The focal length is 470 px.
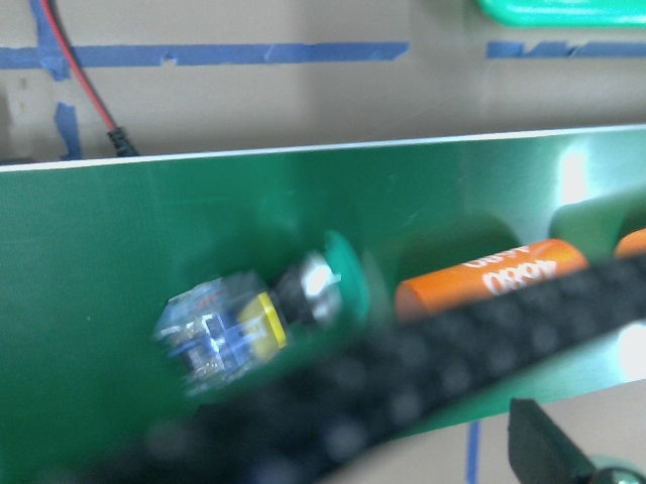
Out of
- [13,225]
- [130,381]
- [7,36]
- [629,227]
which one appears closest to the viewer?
[13,225]

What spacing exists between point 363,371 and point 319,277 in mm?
54

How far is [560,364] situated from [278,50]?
0.231 metres

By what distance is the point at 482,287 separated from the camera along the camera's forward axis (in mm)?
217

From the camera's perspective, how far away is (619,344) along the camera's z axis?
268mm

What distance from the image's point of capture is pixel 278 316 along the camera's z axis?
20.6 centimetres

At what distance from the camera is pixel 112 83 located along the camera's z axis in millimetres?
234

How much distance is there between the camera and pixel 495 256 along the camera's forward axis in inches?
9.06

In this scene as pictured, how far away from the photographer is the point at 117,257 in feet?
0.606

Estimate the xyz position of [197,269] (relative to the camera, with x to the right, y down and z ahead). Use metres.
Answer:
(-0.053, 0.011, 0.195)

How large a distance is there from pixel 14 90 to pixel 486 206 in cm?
23.3

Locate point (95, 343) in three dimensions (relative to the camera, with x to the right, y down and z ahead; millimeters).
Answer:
(-93, 40, 190)

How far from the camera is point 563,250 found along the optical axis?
229 mm

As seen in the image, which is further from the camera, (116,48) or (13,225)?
(116,48)

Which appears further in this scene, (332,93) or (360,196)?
(332,93)

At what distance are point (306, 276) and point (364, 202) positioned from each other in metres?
0.042

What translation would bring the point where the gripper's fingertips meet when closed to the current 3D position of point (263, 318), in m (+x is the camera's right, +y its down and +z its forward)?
(-0.039, -0.026, 0.039)

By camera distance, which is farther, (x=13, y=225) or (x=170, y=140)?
(x=170, y=140)

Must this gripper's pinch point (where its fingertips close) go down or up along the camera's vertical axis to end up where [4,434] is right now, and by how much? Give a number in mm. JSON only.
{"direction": "down", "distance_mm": 19}

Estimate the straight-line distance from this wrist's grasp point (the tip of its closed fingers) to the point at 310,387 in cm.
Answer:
1.9

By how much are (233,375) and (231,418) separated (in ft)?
0.193

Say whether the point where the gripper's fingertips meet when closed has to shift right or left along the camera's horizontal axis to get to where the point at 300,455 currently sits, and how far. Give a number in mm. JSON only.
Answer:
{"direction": "left", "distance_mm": 20}

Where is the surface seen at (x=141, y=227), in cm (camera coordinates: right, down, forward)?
(-7.3, -0.7, 18.5)

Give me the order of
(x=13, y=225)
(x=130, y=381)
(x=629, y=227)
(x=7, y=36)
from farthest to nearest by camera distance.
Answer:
(x=629, y=227)
(x=7, y=36)
(x=130, y=381)
(x=13, y=225)

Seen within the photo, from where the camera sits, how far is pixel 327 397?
0.161 m

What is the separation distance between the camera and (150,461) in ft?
0.434

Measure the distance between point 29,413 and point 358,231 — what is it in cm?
15.6
